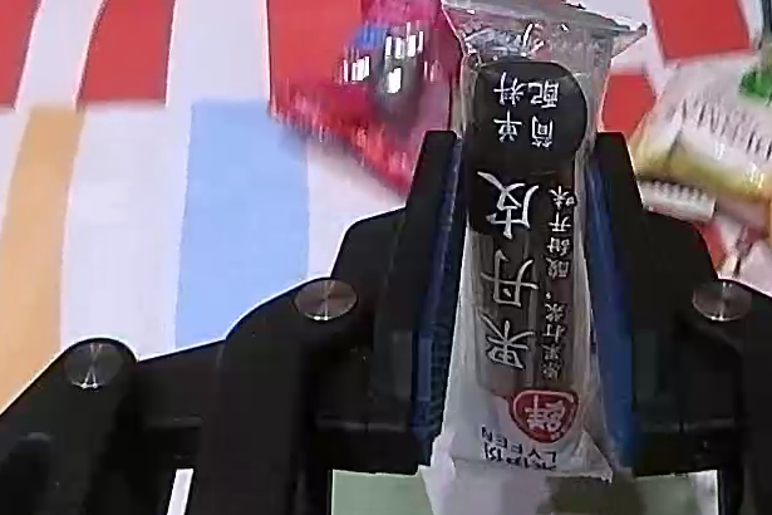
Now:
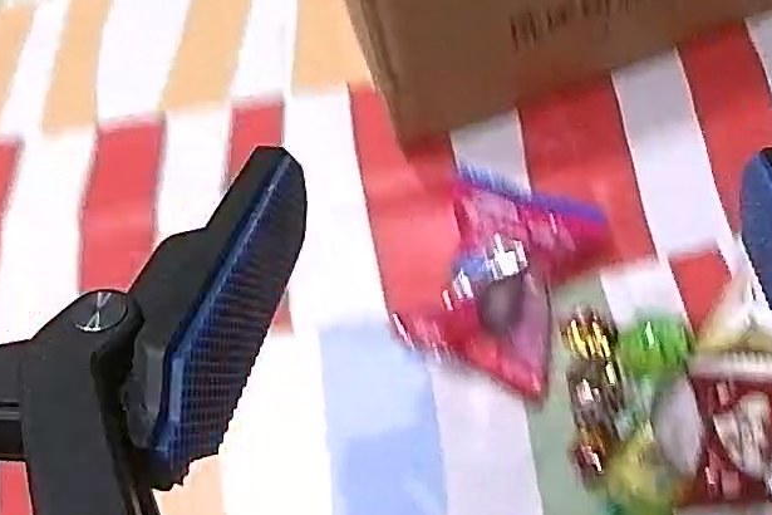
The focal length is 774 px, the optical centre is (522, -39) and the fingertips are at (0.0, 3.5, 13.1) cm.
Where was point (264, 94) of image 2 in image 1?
out of view
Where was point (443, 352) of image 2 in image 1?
[326, 138]
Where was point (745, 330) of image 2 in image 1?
[667, 156]
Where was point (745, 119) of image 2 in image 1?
out of view
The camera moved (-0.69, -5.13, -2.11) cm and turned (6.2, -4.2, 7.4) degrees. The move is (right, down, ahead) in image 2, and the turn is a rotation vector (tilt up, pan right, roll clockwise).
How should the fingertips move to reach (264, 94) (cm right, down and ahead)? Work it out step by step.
Match in image 1: out of view, so can't triangulate
Depth by eye ≈ 34.6 cm
Right of the camera ≈ -12.1 cm
Down from the camera ≈ 6.3 cm
From the fingertips = (right, down, depth) - fingertips = (-12.1, 6.3, 34.6) - (0.0, 3.5, 13.1) = (-12.1, 2.8, 21.5) cm
Between the fingers? no
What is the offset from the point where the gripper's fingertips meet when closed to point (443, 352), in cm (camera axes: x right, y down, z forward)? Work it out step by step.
Match in image 1: (326, 138)
Lens distortion: too large to triangulate
Depth by eye ≈ 23.9 cm
Right of the camera ≈ -2.7 cm
Down from the camera ≈ 13.3 cm
From the fingertips = (right, down, depth) - fingertips = (-2.7, 13.3, 23.9) - (0.0, 3.5, 13.1) = (-2.7, 9.8, 10.8) cm
Between the fingers? no
